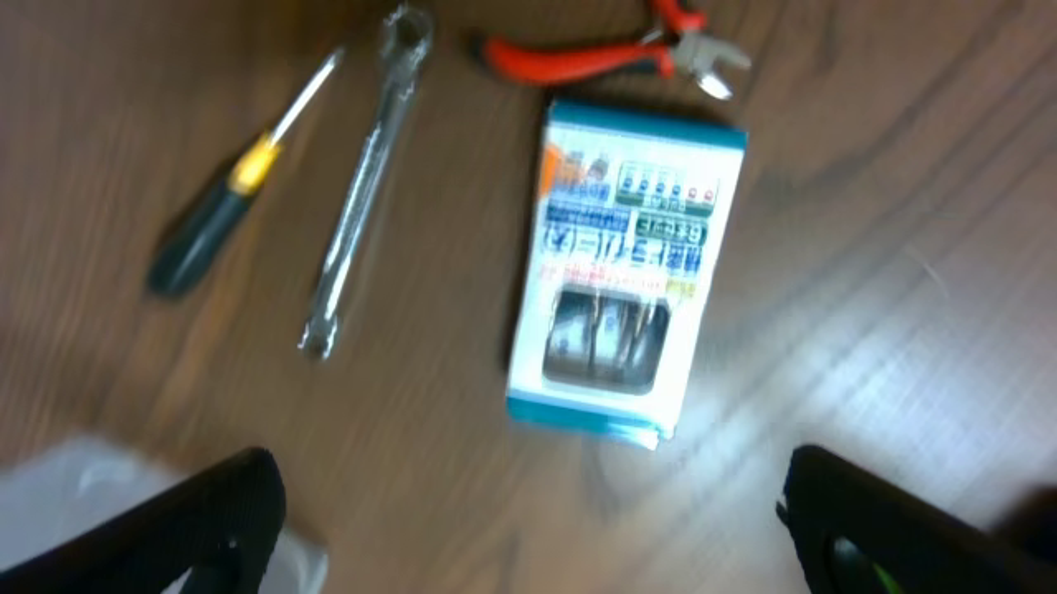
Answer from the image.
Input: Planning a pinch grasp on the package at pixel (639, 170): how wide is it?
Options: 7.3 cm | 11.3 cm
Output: 7.3 cm
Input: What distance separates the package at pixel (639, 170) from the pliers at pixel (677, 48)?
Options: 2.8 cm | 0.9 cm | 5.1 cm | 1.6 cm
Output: 5.1 cm
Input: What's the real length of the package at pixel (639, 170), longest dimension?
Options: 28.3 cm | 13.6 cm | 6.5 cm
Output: 13.6 cm
